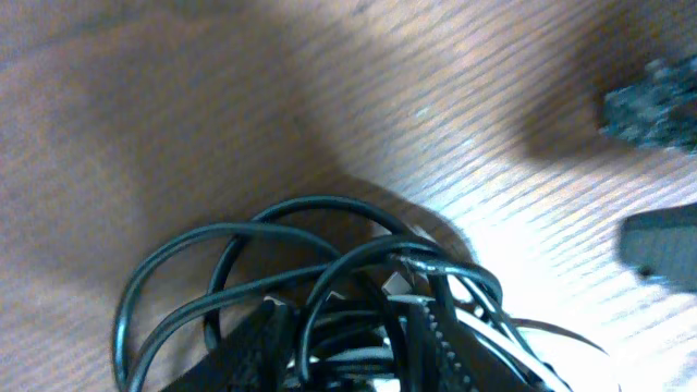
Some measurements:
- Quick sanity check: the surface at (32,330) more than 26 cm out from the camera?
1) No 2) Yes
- 1) No
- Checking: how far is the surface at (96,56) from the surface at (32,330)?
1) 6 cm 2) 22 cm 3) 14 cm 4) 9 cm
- 4) 9 cm
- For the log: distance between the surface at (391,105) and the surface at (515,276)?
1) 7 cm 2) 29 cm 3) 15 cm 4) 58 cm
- 1) 7 cm
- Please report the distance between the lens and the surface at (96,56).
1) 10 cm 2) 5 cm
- 1) 10 cm
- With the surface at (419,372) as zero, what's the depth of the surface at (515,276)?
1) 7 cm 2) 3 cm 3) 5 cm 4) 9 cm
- 3) 5 cm
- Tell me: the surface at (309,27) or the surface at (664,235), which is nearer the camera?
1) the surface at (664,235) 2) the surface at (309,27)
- 1) the surface at (664,235)
